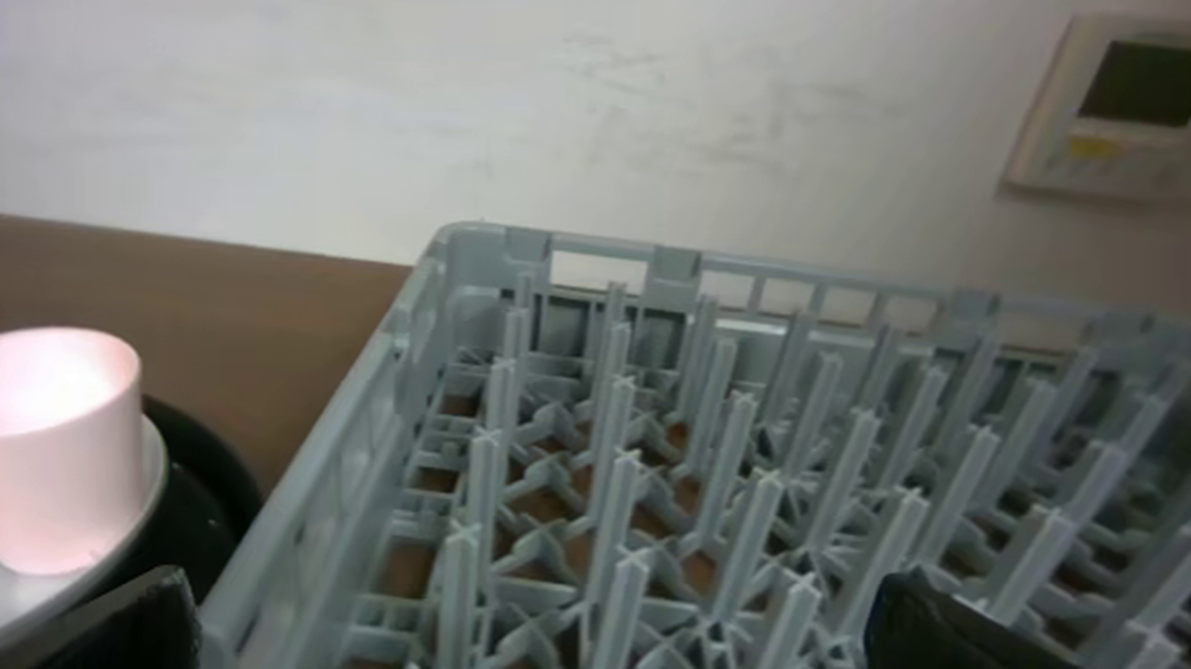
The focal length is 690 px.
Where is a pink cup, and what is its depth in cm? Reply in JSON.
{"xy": [22, 404], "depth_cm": 28.9}
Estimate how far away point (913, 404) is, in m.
0.355
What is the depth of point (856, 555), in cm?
33.1
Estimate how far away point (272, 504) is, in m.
0.205
